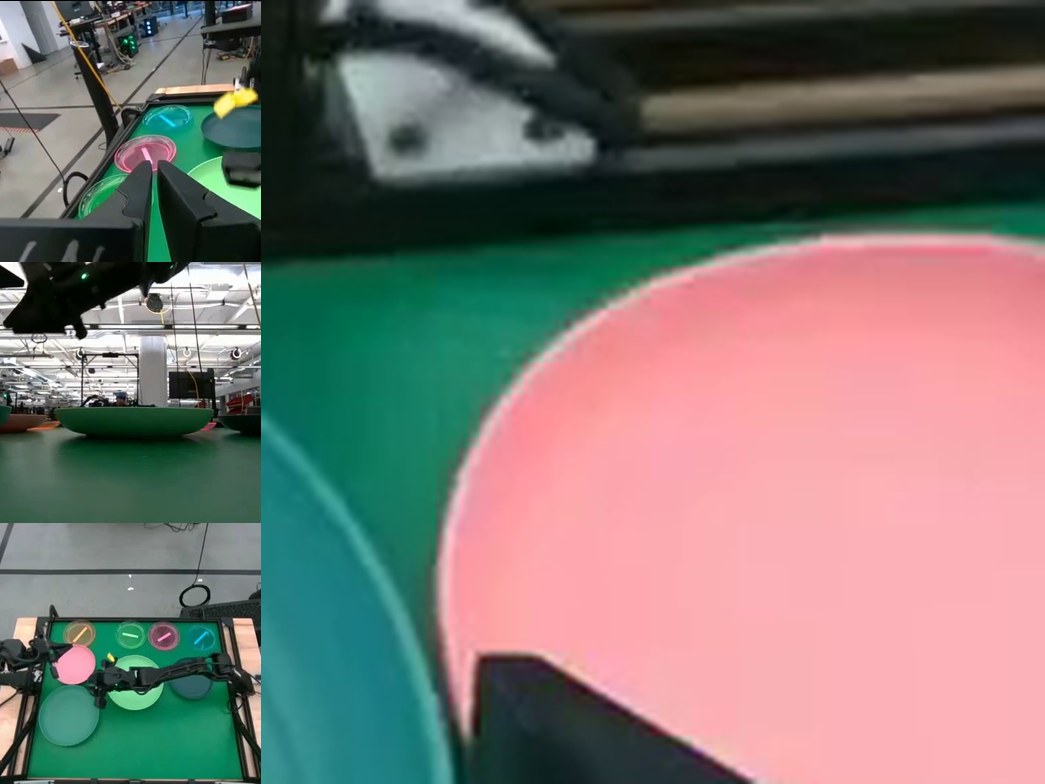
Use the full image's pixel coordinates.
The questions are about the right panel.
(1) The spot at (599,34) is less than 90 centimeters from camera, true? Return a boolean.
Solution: true
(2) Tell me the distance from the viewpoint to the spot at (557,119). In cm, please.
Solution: about 36.8 centimeters
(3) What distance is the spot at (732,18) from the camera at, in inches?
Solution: about 15.5 inches
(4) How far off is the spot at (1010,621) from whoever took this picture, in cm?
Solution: about 31.7 centimeters
